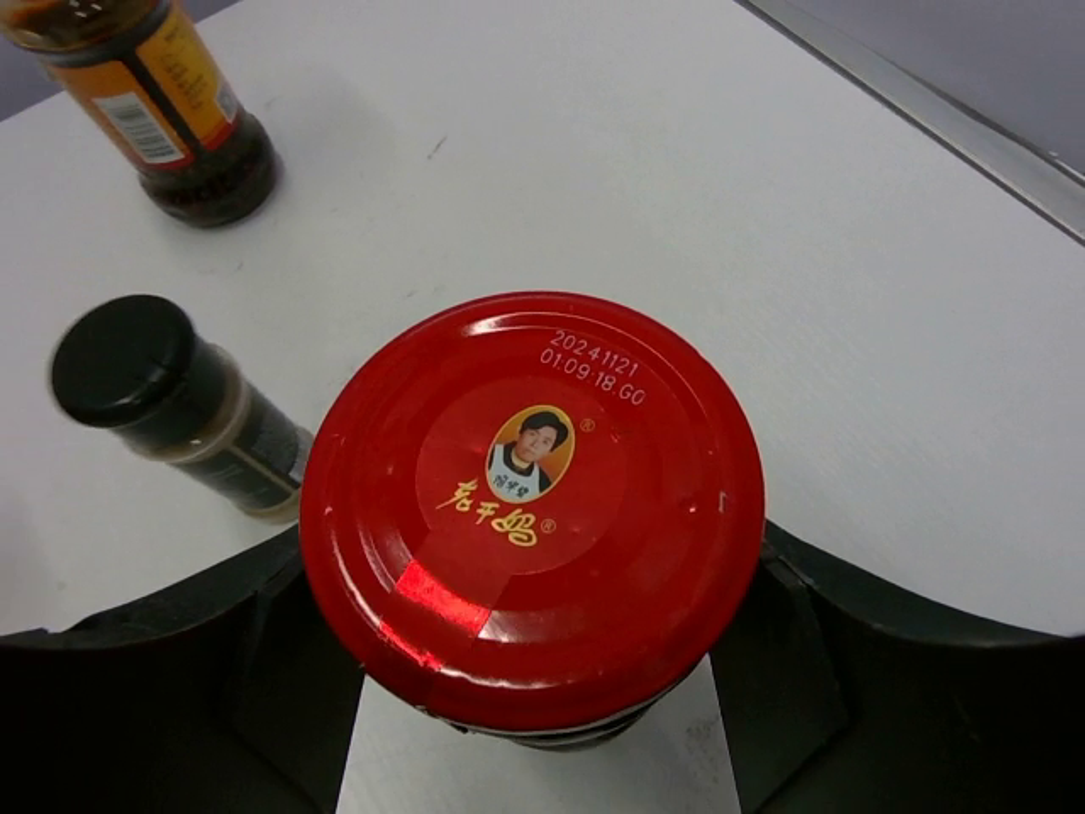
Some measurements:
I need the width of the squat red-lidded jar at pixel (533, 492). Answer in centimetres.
6.1
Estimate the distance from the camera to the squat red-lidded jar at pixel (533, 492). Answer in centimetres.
8.8
